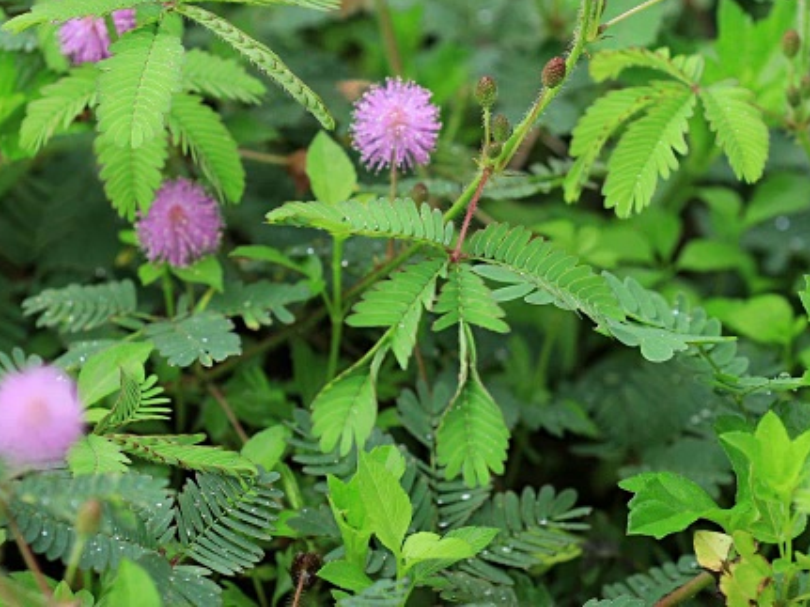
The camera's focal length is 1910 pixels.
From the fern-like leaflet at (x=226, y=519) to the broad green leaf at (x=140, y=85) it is 99 millimetres.
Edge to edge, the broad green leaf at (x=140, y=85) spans 17 millimetres.
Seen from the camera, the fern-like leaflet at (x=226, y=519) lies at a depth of 426 millimetres.
